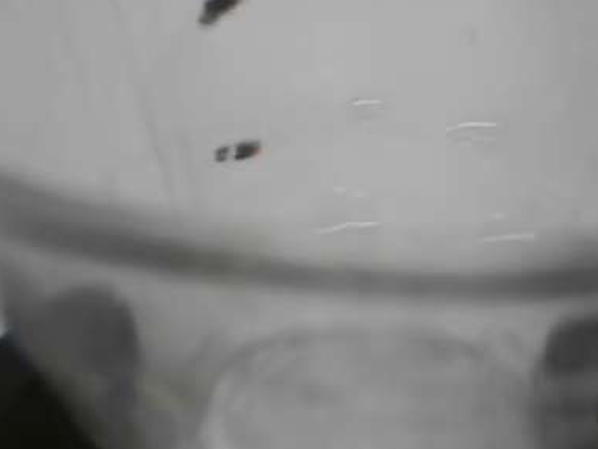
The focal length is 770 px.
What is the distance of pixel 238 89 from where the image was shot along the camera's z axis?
183mm

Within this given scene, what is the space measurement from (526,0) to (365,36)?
0.045 m

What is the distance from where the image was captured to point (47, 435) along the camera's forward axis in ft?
0.315

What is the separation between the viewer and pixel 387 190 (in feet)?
0.519

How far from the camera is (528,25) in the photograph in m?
0.189

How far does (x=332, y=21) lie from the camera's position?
0.196 metres

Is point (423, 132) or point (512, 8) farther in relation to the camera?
point (512, 8)

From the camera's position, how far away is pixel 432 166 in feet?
0.531

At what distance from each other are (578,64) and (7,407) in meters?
0.148

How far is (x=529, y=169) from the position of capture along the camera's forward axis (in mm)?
161

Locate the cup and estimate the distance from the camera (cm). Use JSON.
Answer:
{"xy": [346, 133], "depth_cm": 17.0}

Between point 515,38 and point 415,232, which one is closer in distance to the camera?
point 415,232

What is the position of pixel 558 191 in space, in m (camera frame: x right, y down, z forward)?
(0.055, -0.007, 0.159)

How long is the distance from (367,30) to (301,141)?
42 millimetres

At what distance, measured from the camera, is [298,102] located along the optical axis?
17.8 centimetres

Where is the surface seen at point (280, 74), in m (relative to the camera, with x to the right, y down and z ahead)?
(-0.004, -0.036, 0.185)
